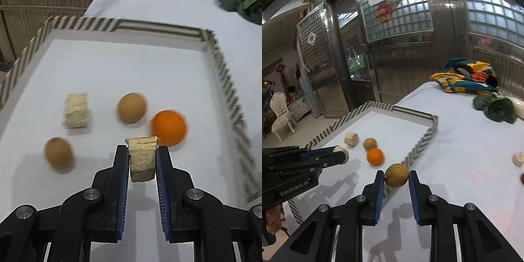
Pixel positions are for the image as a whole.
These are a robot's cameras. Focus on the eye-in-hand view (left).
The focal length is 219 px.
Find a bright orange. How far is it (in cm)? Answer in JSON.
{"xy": [168, 127], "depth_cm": 18.1}
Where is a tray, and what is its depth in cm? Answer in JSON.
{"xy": [229, 90], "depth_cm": 20.9}
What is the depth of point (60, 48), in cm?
27.7
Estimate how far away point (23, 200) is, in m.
0.146
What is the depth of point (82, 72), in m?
0.250
